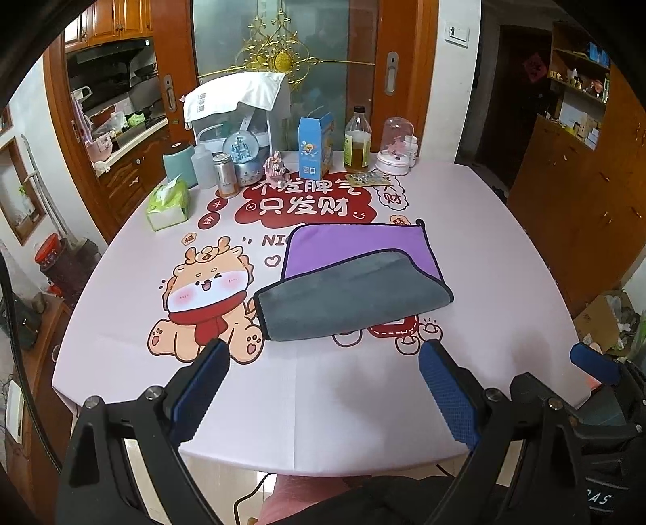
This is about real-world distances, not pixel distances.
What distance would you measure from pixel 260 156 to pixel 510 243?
28.12 inches

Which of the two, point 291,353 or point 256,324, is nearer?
point 291,353

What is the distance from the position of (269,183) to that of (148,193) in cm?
142.3

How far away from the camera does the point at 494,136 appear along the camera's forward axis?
7.734ft

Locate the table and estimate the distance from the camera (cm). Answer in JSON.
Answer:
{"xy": [363, 396], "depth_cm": 29.9}

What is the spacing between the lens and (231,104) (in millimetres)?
520

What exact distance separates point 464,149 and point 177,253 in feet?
12.14

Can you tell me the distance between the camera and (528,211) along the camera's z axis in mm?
1618

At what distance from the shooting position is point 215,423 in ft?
0.88

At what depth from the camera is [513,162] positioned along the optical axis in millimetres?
2170

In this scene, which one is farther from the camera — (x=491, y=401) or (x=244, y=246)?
(x=244, y=246)

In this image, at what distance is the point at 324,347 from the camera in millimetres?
346

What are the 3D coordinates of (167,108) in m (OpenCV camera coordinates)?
(-0.593, -0.638, 0.663)

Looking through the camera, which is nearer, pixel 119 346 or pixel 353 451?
pixel 353 451

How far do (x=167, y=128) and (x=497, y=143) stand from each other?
3.75 meters

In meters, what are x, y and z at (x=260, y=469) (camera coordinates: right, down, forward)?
(-0.076, 0.247, 0.235)

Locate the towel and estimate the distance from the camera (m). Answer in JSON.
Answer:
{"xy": [351, 291], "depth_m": 0.398}

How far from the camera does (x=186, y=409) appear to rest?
2.68 inches

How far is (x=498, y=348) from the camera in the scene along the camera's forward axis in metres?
0.33
